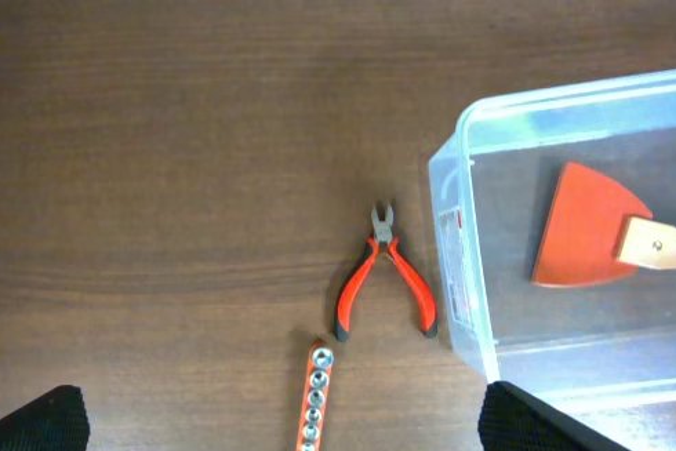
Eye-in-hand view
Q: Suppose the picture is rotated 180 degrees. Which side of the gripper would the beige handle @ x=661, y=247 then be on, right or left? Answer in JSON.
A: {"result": "left"}
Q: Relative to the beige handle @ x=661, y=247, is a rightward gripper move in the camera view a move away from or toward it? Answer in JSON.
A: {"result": "toward"}
